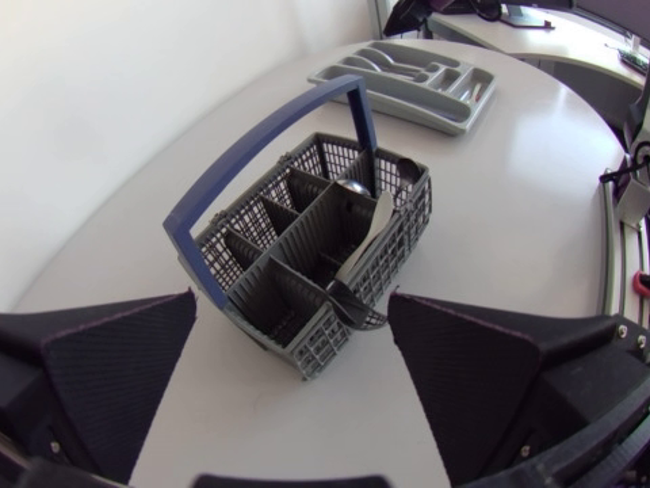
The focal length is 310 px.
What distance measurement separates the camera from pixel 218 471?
0.803ft

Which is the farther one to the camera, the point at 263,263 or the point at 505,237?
the point at 505,237

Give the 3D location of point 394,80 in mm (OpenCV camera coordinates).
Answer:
(150, -327, 552)

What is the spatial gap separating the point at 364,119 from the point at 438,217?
0.600 ft

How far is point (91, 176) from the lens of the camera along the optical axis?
52.3 centimetres

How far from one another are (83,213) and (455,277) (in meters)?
0.731

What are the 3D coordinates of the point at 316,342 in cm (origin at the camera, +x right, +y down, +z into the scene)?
(-0.6, 7.7, 23.3)

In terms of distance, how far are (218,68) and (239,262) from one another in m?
0.640

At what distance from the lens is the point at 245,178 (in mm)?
512

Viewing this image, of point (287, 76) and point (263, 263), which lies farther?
point (287, 76)

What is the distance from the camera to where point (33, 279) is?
457 millimetres

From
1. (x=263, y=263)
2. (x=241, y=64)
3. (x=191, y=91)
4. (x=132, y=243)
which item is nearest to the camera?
(x=263, y=263)

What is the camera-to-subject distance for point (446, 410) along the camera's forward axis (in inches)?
2.76

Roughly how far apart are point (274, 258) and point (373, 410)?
0.588ft

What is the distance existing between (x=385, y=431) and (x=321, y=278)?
0.581 ft

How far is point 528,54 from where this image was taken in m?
0.705

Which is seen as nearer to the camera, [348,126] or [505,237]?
[505,237]

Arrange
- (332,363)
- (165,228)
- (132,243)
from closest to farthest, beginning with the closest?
(165,228) → (332,363) → (132,243)

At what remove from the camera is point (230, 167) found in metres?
0.182

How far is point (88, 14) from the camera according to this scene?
0.345 meters

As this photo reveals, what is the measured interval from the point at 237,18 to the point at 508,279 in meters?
0.865

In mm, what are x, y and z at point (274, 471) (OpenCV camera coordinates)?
(-43, 229, 243)

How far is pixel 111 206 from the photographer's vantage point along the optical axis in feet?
1.799
